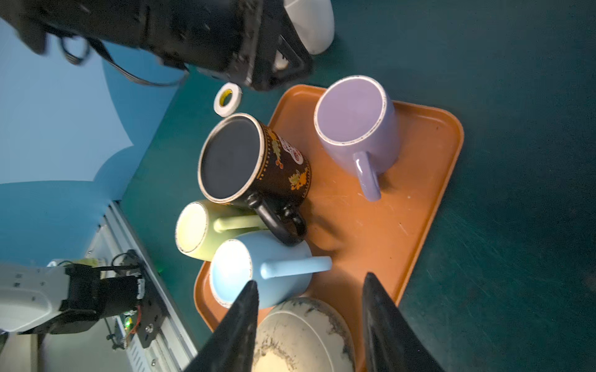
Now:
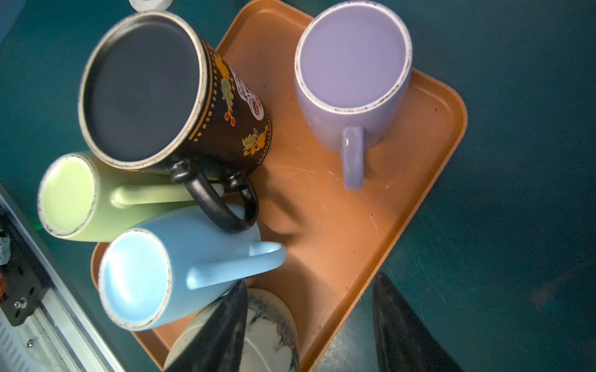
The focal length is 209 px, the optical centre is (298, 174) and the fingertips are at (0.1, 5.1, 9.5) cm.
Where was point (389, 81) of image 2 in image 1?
[374, 118]
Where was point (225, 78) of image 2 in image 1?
[274, 140]
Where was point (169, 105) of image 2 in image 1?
[244, 161]
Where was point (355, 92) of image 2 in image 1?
[354, 130]
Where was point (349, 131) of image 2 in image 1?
[356, 156]
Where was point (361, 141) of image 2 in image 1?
[367, 161]
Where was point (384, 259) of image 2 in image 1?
[416, 259]
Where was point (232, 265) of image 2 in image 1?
[290, 263]
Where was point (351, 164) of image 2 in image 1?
[365, 181]
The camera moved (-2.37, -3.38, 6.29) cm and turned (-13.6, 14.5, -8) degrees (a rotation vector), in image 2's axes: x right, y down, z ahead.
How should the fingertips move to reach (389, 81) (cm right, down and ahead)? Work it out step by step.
In image 1: (374, 118)
Lens distortion: small
Corrected for the turn = (374, 118) rotated by (13.6, -14.5, 8) degrees = (333, 74)
Parallax in x = 333 - 389 = -56 px
Pixels from centre = 333 - 298 = 35 px
Depth = (focal length * move right - pixels from centre * move ahead) / parallax = (209 * (-2.37) - 35 * 6.29) / (-56) = (-495.33 - 220.15) / (-56) = -715.48 / (-56) = 12.8 cm
Right of the camera ≈ 5.6 cm
Down from the camera ≈ -5.3 cm
Offset = (right, down, depth) - fingertips = (5.6, -5.3, 12.8) - (0.1, 5.1, 9.5) = (5.5, -10.4, 3.3) cm
Would the fingertips close on that exact spot? no
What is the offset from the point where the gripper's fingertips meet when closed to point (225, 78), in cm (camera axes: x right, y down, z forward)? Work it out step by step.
In image 1: (274, 140)
Lens distortion: small
Corrected for the turn = (274, 140) rotated by (13.6, -14.5, 8) degrees = (223, 74)
Parallax in y = 74 - 78 = -4 px, too small to triangulate
Estimated depth ≈ 14.5 cm
Right of the camera ≈ -5.1 cm
Down from the camera ≈ -6.2 cm
Offset = (right, down, depth) - fingertips = (-5.1, -6.2, 14.5) - (0.1, 5.1, 9.5) = (-5.2, -11.3, 5.0) cm
Would the fingertips close on that exact spot? no
